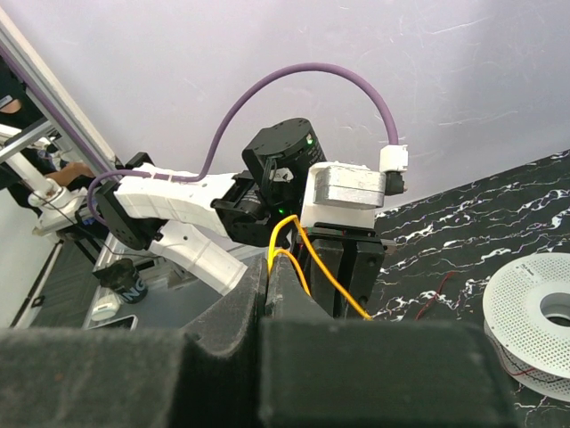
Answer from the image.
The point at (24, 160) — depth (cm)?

109.7

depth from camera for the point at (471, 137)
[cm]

82.0

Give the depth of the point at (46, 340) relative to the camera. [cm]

3.4

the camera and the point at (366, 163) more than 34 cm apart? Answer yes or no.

Yes.

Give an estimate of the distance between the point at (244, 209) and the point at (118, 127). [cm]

48.9

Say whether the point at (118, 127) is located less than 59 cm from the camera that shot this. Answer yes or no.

No.

